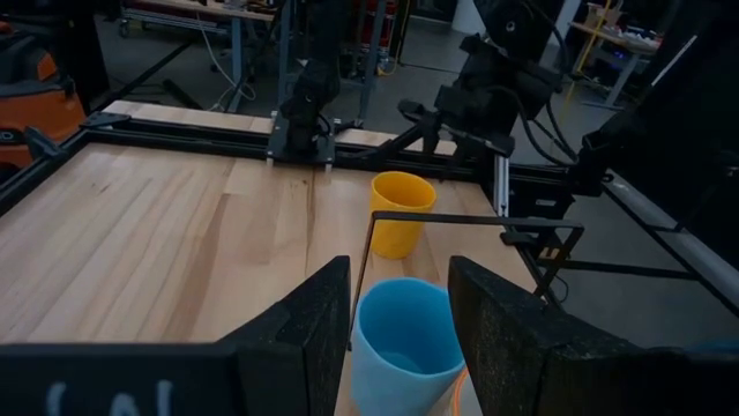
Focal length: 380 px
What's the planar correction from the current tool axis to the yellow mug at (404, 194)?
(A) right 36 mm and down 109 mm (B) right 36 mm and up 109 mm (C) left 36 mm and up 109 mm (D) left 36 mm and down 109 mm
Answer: A
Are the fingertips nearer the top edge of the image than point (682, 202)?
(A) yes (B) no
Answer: B
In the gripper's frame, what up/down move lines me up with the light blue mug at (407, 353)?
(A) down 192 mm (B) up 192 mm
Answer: A
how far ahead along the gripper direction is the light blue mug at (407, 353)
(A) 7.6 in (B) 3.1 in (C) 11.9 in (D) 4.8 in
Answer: A
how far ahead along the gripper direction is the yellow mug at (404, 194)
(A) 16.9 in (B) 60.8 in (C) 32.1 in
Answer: A
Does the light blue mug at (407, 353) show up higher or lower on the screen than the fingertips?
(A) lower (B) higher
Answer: A
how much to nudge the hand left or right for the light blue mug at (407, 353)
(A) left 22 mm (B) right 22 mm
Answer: B
